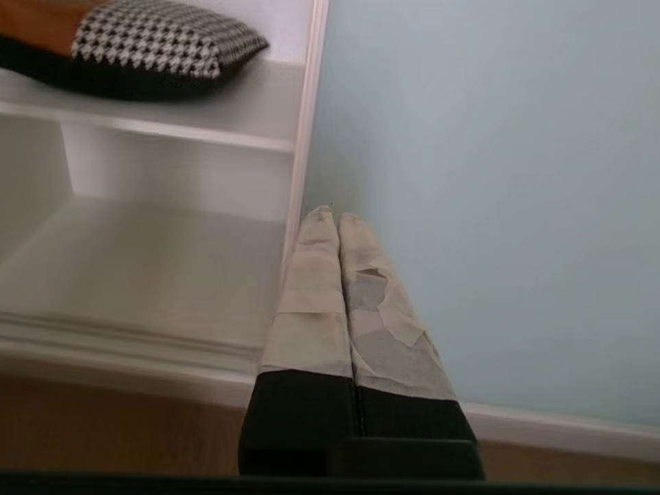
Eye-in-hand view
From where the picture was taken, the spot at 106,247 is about 103.3 cm away.
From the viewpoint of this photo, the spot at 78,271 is 95.3 cm away.
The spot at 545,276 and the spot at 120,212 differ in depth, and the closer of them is the spot at 545,276.
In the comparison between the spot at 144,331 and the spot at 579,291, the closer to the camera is the spot at 579,291.
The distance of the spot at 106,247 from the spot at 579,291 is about 98.9 cm.
